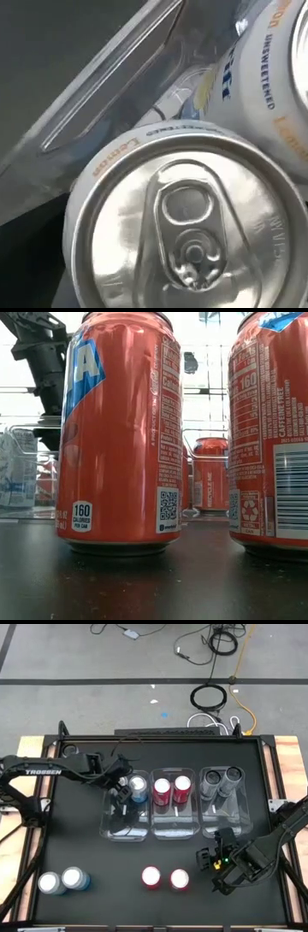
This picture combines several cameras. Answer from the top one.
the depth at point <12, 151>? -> Maybe 17.9 cm.
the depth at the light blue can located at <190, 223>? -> Maybe 6.9 cm.
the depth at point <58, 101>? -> Maybe 18.2 cm.
